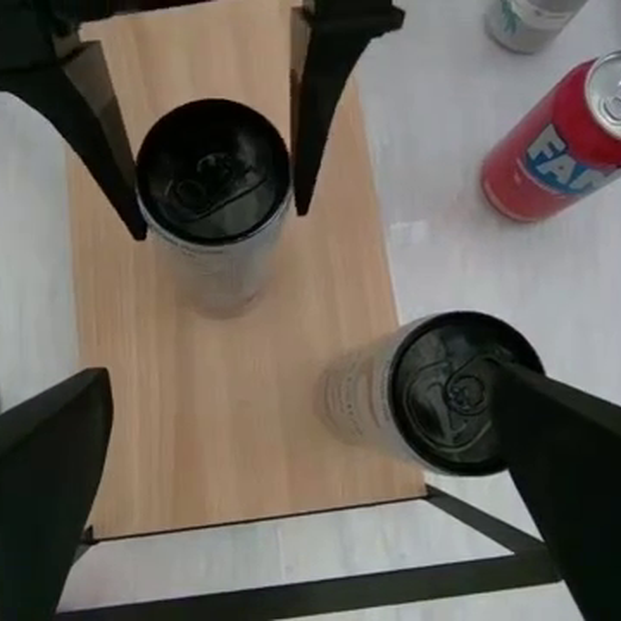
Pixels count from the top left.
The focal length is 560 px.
Operator: how far the slim can near (x=407, y=406) from gripper fingers
In mm, please. Leave out the unit.
Robot: 88
Operator: the 3d offset from hand to the black lid near (x=442, y=413) in hand frame
In mm, please. Leave out the unit. Positive means right and up and forward.
Robot: (52, -42, 67)
